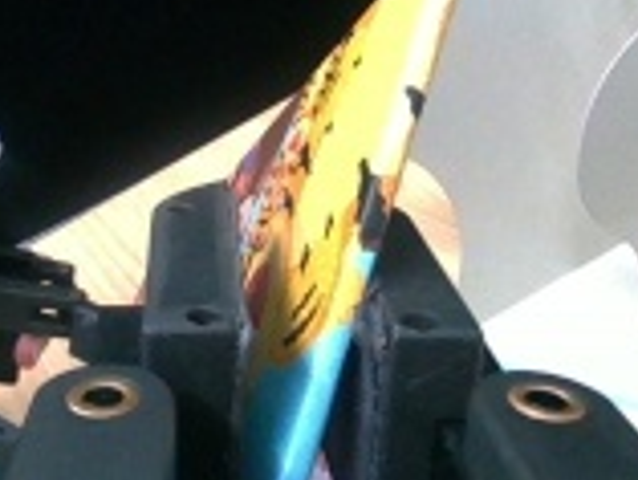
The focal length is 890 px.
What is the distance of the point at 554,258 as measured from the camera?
43.8 cm

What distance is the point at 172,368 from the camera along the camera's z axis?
78 millimetres

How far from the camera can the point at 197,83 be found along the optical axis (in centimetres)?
137.2

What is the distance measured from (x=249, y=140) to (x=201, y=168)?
0.135 feet

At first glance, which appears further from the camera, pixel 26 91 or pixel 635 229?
pixel 26 91

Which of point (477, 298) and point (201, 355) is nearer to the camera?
point (201, 355)

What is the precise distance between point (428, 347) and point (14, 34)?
1.23 m

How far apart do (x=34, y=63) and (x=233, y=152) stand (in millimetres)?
714

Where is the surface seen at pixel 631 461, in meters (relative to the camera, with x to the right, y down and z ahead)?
(0.023, 0.016, 0.070)

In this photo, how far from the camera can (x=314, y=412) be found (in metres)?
0.08

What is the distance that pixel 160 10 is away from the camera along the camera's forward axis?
50.74 inches

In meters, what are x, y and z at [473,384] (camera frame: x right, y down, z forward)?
(0.013, 0.013, 0.081)

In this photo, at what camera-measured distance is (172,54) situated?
1.33 m

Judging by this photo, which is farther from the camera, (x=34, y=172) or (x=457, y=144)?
(x=34, y=172)

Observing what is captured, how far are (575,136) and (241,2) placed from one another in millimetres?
1027

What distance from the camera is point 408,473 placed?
0.274 ft

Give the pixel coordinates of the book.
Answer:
(351,103)

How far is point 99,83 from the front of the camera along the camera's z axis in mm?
1284
